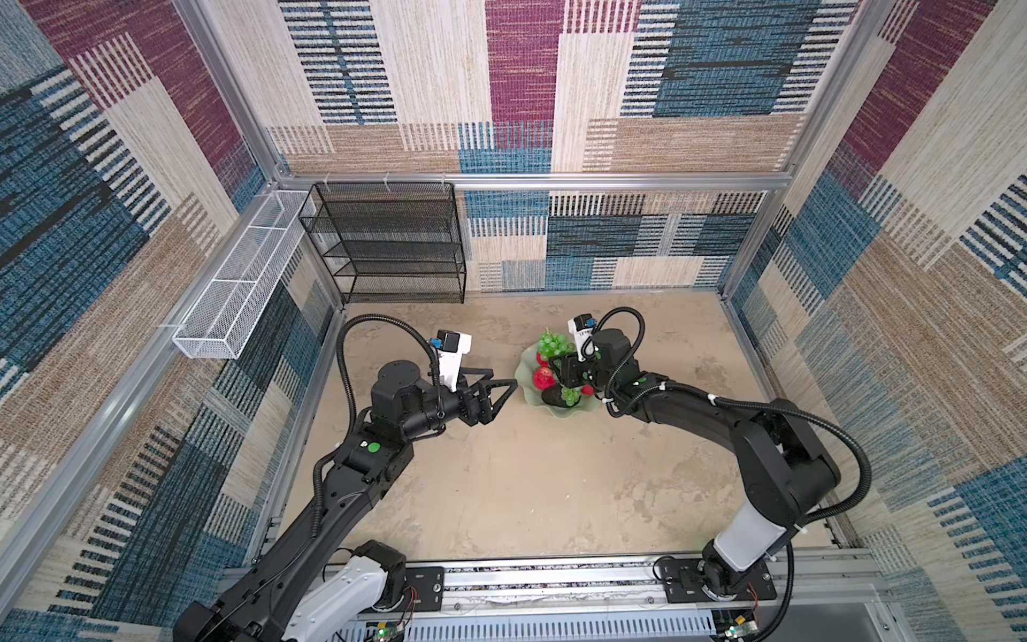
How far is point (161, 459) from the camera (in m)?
0.651
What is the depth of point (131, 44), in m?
0.605
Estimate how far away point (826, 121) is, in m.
0.855
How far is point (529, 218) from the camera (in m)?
1.083
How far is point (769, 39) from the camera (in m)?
0.763
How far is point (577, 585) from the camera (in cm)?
76.3
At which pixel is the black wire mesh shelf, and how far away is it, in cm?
(374, 242), 112.5 cm
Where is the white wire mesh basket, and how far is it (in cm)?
(219, 324), 71.5 cm
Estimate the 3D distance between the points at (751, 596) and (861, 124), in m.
0.904
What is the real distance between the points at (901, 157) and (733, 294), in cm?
58.5
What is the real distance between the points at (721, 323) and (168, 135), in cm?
129.6
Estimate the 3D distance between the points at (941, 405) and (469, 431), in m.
0.847
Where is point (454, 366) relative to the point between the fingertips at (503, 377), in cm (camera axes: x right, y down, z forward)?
-7.2, -2.5, -8.0
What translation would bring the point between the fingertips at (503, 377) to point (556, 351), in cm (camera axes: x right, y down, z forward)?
10.9, -3.8, 18.3
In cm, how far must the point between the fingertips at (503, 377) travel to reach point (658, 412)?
26.2
